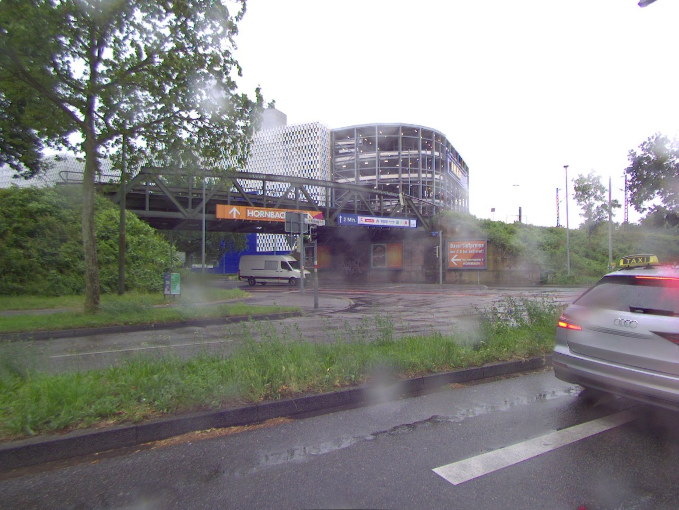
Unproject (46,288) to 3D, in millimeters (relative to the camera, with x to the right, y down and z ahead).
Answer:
(-13520, 1493, 19603)

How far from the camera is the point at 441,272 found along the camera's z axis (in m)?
41.3

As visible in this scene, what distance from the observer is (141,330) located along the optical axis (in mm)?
10943

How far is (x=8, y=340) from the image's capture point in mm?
9368

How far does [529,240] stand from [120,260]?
34.1 metres

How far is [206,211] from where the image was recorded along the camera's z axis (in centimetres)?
3229

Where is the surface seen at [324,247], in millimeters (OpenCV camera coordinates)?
(-1643, -818, 46972)

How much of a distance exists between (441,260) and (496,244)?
5.50 m

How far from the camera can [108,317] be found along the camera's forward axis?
10.8m

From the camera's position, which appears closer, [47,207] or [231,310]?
[231,310]

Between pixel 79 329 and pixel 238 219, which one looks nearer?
pixel 79 329

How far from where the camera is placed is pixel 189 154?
51.5 ft

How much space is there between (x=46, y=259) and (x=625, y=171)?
64.7m

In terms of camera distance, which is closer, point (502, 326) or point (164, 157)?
point (502, 326)

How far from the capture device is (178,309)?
1205cm

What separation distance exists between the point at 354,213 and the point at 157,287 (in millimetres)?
20355

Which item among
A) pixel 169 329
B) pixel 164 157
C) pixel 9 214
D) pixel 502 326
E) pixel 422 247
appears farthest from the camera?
pixel 422 247

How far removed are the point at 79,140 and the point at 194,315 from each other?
5.59 m

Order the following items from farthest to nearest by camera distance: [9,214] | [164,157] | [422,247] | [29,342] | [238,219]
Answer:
[422,247], [238,219], [9,214], [164,157], [29,342]

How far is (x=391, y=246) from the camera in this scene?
43.5m

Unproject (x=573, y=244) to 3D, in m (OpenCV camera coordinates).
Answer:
(25.63, -1.08, 45.17)

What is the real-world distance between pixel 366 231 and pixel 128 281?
1125 inches

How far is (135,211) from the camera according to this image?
29964 millimetres
